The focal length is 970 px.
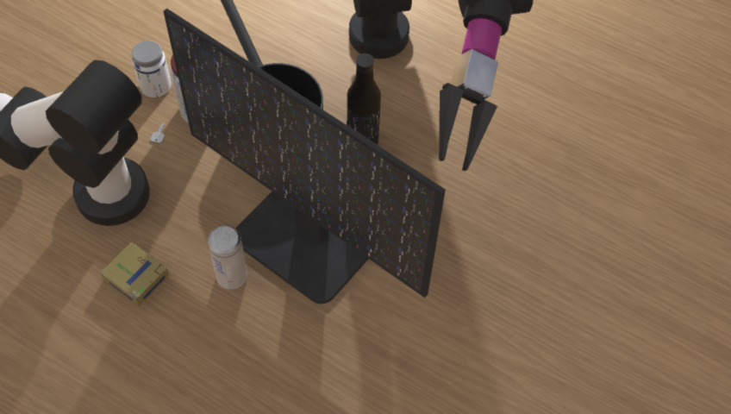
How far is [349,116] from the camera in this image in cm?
173.7

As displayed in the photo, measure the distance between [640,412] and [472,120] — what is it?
0.545 m

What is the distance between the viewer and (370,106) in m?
1.696

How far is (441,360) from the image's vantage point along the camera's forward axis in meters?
1.601

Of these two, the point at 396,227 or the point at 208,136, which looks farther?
the point at 208,136

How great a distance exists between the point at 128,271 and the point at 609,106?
3.125 feet

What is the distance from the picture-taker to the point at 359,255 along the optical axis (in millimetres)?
1689

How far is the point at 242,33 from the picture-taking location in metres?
1.818

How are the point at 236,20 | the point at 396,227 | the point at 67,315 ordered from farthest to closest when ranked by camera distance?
the point at 236,20, the point at 67,315, the point at 396,227

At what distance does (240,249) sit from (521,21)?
0.806 m

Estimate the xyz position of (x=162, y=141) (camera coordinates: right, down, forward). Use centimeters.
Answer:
(-37.9, -12.3, 181.7)

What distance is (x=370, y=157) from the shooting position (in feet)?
4.392

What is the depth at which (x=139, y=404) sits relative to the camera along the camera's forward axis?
5.090 feet

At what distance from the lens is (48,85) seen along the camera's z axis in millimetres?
1881

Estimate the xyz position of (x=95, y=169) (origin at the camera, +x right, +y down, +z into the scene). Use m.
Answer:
(-0.435, -0.060, 1.565)

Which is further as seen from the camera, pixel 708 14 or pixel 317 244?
pixel 708 14

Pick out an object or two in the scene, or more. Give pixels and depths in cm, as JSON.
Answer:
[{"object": "monitor", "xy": [306, 175], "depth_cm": 151.3}, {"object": "box", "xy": [134, 273], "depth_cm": 164.1}]

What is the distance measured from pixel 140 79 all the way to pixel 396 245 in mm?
653
